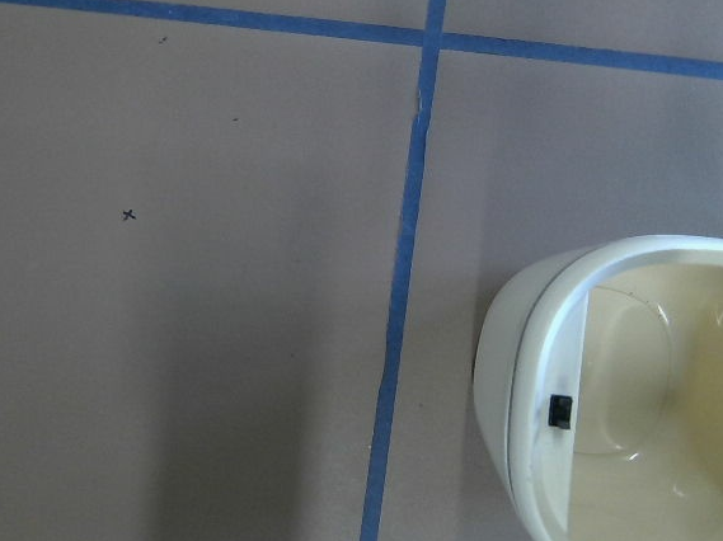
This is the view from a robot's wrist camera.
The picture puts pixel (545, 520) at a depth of 20.8cm.
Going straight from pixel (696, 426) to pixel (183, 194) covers 32.0cm.
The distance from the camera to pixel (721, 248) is 20.4cm.
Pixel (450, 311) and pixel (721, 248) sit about 16.2cm from each other.
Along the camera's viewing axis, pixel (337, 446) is 34.6cm out.
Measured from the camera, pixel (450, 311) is 34.4cm away.
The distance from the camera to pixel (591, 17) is 34.2cm.
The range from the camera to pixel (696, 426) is 32.3cm.
